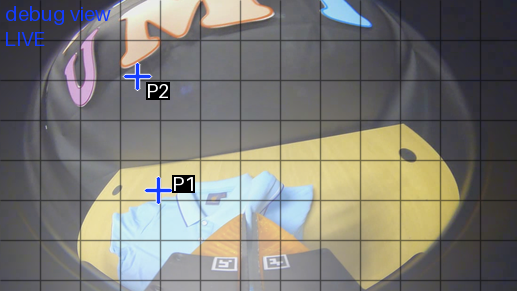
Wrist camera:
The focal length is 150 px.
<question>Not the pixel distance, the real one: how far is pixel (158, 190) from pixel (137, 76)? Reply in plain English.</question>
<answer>Close to 0.315 m.</answer>
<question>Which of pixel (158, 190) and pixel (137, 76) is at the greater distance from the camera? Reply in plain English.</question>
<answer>Pixel (158, 190) lies farther out.</answer>
